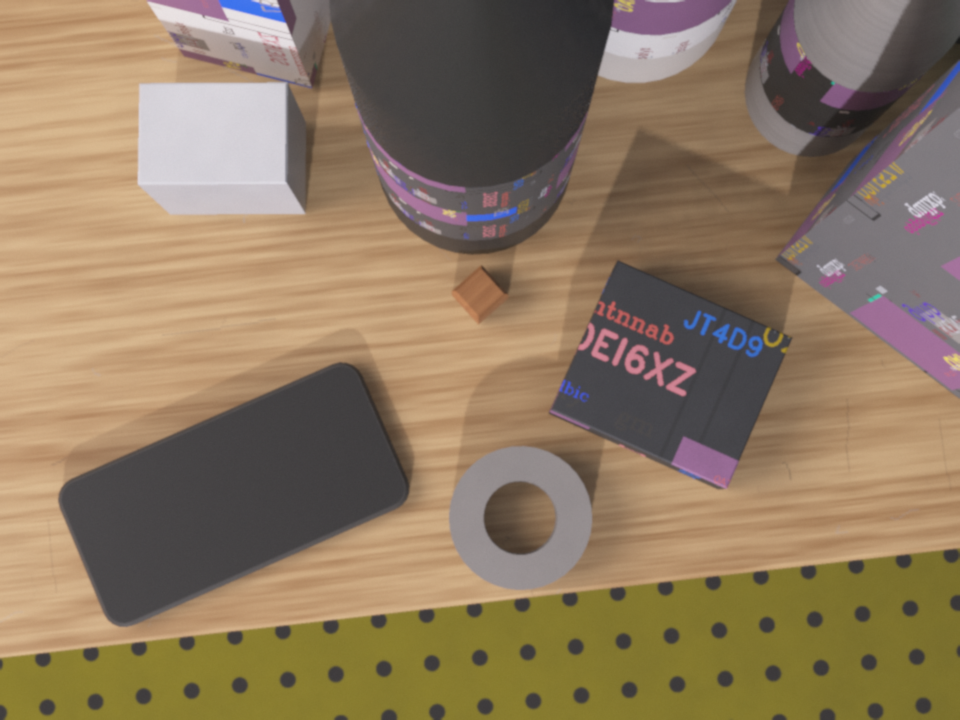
Which is nearest the camera out of the phone at (233, 494) and pixel (120, 655)? Use a full sentence.
Answer:
Looking at the phone at (233, 494) and pixel (120, 655), what sits nearer the lens is the phone at (233, 494).
From where this photo was taken, how far away is pixel (696, 355)? Roughly is fine. Use a full sentence.
Answer:
The distance from the camera to pixel (696, 355) is 690 mm.
Pixel (531, 74) vs the box at (222, 148): is the first one farther from the camera?
Answer:
nope
What is the depth value of the block at (479, 294)? Roughly is fine. Use a full sentence.
Answer:
The distance from the camera to the block at (479, 294) is 704 mm.
Measure how far pixel (696, 355) and the block at (479, 294) are from each other. Roughly is fine. Use a full sentence.
Answer:
The actual distance between pixel (696, 355) and the block at (479, 294) is close to 98 mm.
What's the distance to pixel (927, 74) from the camera position? Roughly is fine. Use a full sentence.
Answer:
The distance from the camera to pixel (927, 74) is 730 mm.
Camera distance of pixel (876, 140)? Roughly is fine. Use a full sentence.
Answer:
Seen from the camera, pixel (876, 140) lies at a depth of 660 mm.
